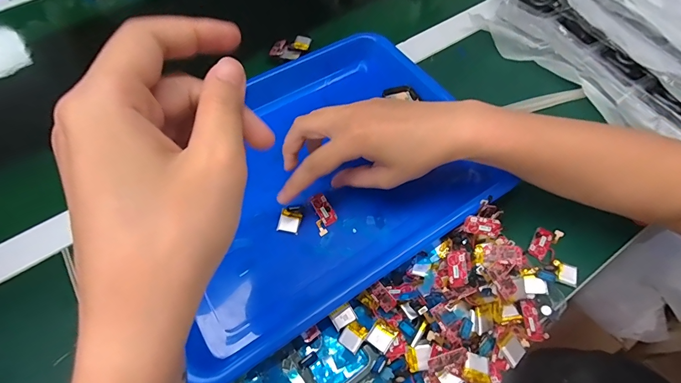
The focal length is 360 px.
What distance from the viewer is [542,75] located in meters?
0.43

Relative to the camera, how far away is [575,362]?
0.35 m

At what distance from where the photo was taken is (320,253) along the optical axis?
31.2 cm

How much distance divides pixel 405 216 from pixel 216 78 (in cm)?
21.8

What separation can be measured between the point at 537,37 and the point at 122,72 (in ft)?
1.53

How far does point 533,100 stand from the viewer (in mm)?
412

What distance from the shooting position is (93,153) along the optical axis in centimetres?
11.3

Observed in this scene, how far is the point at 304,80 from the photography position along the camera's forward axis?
41.7cm

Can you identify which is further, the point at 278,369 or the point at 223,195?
the point at 278,369

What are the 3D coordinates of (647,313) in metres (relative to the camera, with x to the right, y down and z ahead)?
(0.564, 0.225, 0.664)

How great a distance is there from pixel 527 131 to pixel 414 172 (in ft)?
0.28

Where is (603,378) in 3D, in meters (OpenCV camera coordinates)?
(0.247, 0.176, 0.340)

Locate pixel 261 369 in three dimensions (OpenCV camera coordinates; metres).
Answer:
(-0.061, 0.138, 0.279)

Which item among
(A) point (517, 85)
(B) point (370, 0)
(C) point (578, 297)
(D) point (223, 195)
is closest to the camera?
(D) point (223, 195)

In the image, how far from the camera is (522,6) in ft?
1.48

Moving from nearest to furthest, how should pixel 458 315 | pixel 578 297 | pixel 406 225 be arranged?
pixel 458 315, pixel 406 225, pixel 578 297

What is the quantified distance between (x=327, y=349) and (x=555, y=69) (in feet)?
1.30

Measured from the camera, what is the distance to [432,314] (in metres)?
0.27

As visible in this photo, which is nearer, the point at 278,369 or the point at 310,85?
the point at 278,369

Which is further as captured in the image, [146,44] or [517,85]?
[517,85]

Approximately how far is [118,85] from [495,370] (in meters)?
0.29

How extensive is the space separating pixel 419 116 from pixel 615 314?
0.68 meters

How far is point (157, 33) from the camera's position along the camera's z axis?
139mm
